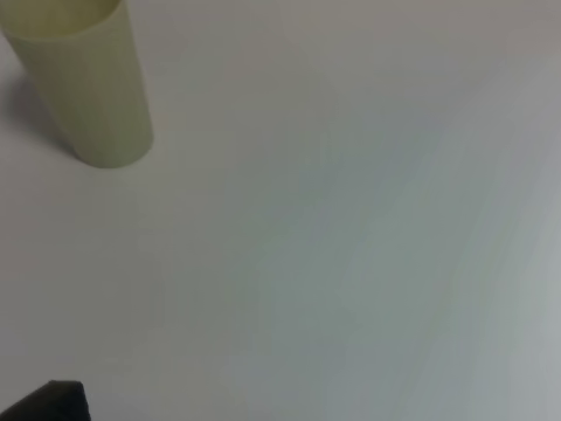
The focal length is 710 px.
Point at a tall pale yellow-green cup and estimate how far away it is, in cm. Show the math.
Location: (82, 81)
Endpoints: (31, 82), (137, 58)
Size in pixels = √((137 − 31)² + (82 − 58)²) = 109 px
Real size ≈ 5.9 cm
Depth = focal length × real size / size in pixels = 710 × 5.9 / 109 = 38.4 cm
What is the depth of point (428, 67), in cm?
57.0
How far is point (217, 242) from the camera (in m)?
0.45
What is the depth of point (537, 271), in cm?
45.3
